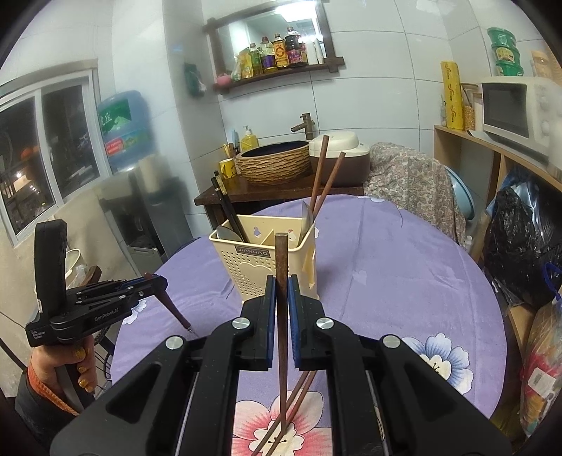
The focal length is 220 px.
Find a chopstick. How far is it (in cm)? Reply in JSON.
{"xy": [342, 154], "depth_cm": 25.4}
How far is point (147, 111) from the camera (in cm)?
85.8
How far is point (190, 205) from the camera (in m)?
1.122
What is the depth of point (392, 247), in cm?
42.0
